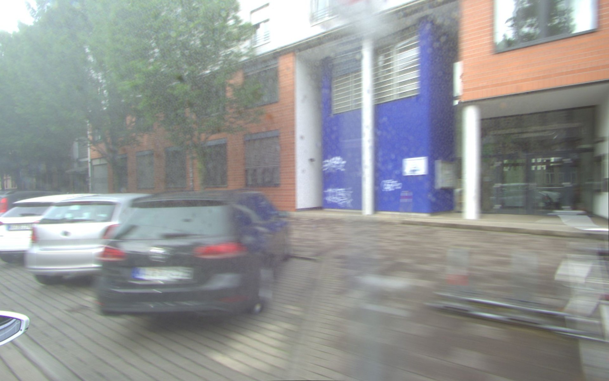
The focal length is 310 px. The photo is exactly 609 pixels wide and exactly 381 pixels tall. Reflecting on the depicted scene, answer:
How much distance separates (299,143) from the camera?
14195 mm

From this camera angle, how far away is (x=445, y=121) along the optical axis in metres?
11.9

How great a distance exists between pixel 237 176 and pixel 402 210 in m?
8.57

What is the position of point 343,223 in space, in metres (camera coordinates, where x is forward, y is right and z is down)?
(11.15, 1.40, 0.93)

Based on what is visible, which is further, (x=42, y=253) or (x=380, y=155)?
(x=380, y=155)

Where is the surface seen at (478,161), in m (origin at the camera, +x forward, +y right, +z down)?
(10.04, 5.60, -1.09)

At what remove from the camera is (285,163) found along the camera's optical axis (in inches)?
560

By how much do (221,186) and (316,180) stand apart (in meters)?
5.41

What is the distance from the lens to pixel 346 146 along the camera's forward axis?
13.6 meters

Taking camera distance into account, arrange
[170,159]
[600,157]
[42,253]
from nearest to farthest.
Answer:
[42,253]
[600,157]
[170,159]

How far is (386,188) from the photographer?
1219cm

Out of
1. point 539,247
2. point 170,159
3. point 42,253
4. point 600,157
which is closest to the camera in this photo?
point 42,253

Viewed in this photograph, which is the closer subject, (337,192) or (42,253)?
(42,253)

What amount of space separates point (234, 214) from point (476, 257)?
16.2 feet

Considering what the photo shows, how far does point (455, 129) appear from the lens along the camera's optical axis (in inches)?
495

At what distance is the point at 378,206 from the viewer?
12.5 meters

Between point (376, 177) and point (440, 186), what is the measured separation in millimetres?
2392

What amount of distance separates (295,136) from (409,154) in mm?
5050

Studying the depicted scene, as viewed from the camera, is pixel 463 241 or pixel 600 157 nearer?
pixel 463 241

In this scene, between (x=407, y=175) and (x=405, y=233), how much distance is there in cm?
352

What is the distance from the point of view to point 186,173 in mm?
18909

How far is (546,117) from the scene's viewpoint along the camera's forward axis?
12.1 meters

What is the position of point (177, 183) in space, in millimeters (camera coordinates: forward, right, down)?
(19377, -7916, -768)
